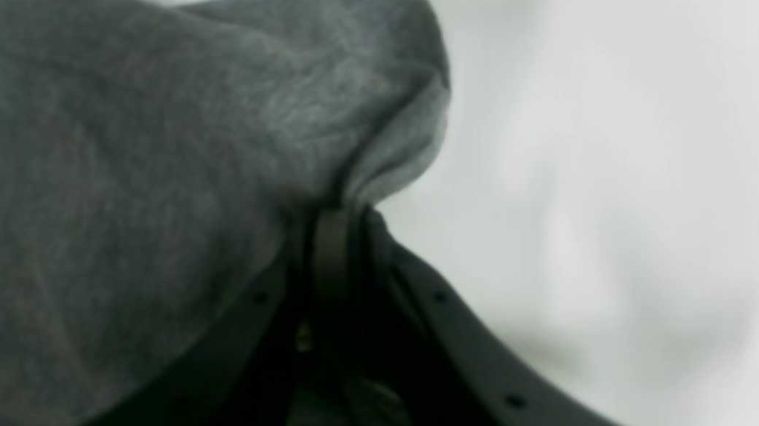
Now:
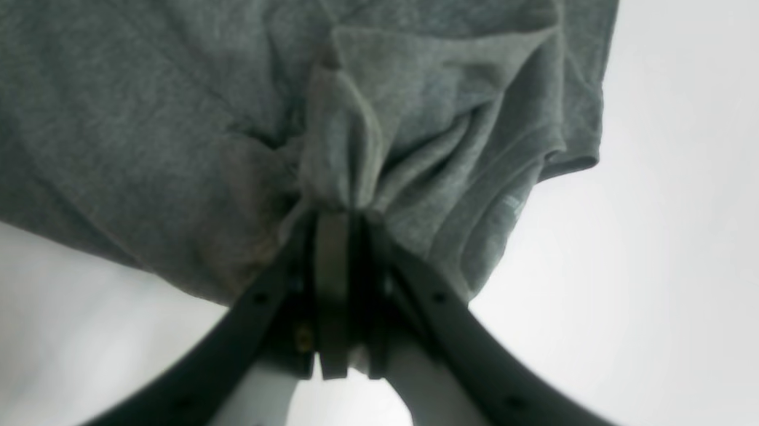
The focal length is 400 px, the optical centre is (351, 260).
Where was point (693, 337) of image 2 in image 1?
out of view
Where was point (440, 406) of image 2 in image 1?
on the gripper
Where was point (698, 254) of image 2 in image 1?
out of view
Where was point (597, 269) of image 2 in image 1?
out of view
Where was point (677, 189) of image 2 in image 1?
out of view
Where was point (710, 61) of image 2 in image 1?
out of view
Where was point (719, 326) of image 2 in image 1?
out of view
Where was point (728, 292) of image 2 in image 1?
out of view
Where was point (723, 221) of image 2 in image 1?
out of view
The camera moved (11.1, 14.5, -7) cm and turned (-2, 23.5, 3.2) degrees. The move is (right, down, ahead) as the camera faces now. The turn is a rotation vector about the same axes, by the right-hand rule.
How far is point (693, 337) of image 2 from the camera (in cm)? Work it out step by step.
Same point in image 1: out of view, so can't triangulate
Estimated depth ≈ 30.7 cm
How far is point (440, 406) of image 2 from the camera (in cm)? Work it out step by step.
Same point in image 1: it moves with the camera, so can't triangulate
Estimated depth ≈ 7.3 cm
